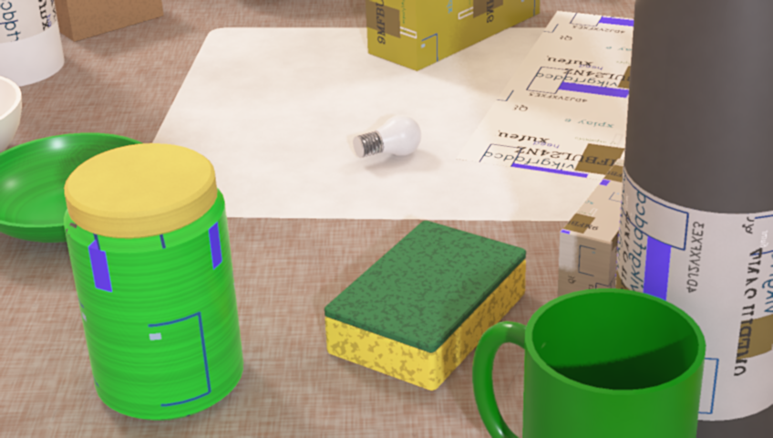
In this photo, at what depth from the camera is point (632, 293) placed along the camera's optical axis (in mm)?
577

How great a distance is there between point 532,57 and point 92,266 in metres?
0.541

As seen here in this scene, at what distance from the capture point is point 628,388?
0.603 metres

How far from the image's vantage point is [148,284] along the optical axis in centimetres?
63.8

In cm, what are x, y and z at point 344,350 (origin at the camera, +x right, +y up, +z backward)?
(-2.4, -7.5, -72.5)

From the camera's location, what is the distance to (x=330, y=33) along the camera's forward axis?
1142 millimetres

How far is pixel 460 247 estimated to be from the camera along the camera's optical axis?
2.519 ft

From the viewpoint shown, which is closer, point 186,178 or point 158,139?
point 186,178

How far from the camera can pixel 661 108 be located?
548mm

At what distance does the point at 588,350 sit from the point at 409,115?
1.416 feet

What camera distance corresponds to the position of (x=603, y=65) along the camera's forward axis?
106.3 cm

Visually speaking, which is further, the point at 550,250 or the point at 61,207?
the point at 61,207

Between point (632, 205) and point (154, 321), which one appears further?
point (154, 321)

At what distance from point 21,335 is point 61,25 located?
46.9cm

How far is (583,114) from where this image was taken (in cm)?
98.6

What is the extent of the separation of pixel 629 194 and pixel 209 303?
22.3cm

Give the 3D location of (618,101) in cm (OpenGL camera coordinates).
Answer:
(18.2, 9.2, -100.3)
